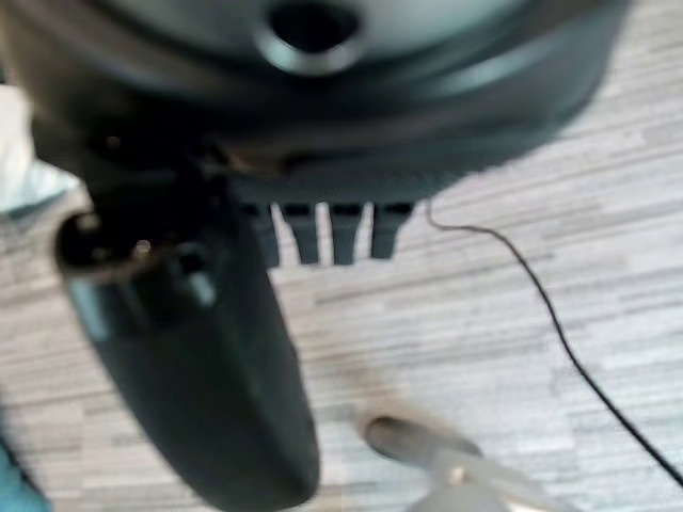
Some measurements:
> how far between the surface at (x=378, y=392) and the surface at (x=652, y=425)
429 mm
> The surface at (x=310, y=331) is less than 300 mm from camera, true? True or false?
false
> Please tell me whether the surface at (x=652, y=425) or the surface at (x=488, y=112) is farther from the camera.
the surface at (x=652, y=425)
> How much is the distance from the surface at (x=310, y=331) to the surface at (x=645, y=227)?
627 mm
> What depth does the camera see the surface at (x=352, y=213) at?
121 mm
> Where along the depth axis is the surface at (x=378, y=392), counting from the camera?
602 mm
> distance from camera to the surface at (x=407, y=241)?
647 mm
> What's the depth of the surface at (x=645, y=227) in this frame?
548 mm
